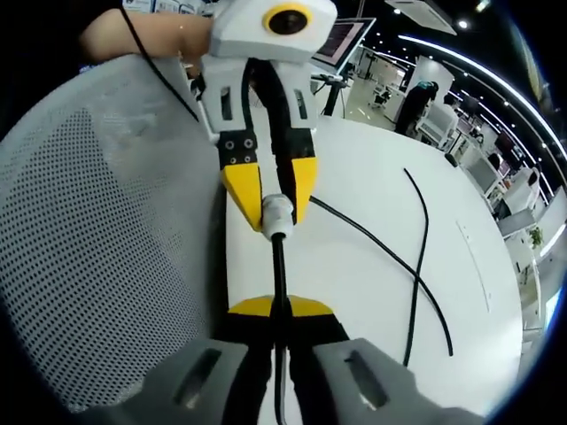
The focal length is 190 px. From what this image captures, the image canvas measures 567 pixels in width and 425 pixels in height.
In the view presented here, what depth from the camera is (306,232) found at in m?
0.256

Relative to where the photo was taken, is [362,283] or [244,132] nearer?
[244,132]

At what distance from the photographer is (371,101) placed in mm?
3639

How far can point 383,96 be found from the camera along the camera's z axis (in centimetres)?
332.0

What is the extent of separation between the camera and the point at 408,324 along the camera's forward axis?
18.7 cm

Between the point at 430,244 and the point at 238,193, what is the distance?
371 millimetres

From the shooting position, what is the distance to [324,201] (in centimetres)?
30.0

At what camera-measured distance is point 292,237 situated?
248 mm

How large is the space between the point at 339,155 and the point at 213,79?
0.357 m

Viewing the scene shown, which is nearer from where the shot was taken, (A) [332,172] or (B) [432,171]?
(A) [332,172]

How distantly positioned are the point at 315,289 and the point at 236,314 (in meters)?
0.148

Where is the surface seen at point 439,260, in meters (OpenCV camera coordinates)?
(0.308, 0.092, 0.265)

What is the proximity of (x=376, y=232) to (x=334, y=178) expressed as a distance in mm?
129

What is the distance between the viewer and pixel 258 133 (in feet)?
1.311

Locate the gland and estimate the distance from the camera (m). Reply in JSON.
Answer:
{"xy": [275, 216], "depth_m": 0.115}

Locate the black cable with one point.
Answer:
(279, 266)

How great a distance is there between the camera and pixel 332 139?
0.443 metres

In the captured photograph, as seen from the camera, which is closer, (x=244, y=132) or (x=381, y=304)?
(x=244, y=132)

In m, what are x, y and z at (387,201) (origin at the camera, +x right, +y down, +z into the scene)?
(0.208, -0.025, 0.333)
